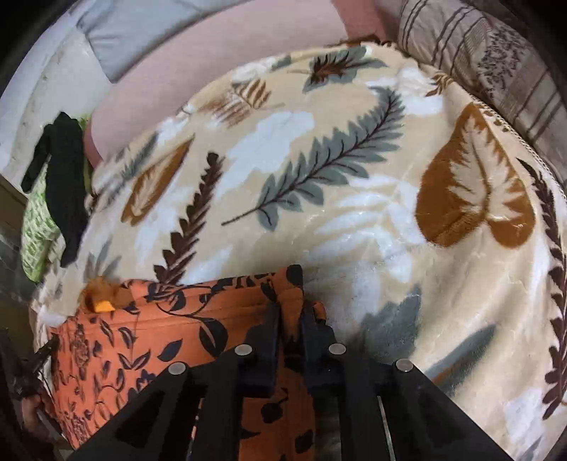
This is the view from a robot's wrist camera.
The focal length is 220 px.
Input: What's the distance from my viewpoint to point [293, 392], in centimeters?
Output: Estimated at 9.2 cm.
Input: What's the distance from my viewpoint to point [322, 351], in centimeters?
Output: Estimated at 7.6 cm.
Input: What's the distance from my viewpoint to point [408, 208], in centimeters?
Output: Estimated at 13.4 cm.
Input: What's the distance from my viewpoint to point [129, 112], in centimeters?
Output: Estimated at 32.0 cm.
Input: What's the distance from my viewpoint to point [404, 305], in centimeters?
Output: Estimated at 10.9 cm.
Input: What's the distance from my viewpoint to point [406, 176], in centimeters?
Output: Estimated at 14.5 cm.
